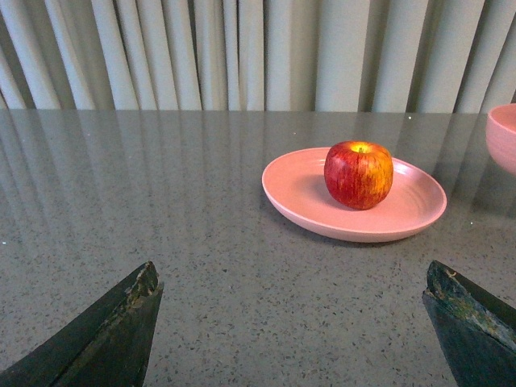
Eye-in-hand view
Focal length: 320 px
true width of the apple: 6.8 centimeters.
